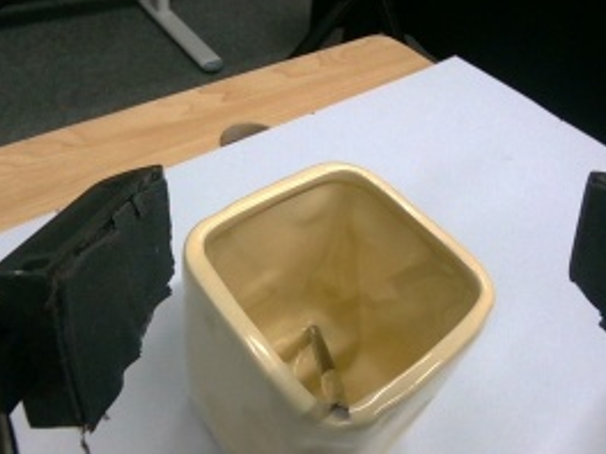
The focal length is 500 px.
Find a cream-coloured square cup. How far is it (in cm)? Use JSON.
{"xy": [320, 253], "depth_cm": 22.3}
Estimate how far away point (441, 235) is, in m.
0.177
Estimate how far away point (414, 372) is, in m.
0.137
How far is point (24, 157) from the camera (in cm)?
34.7
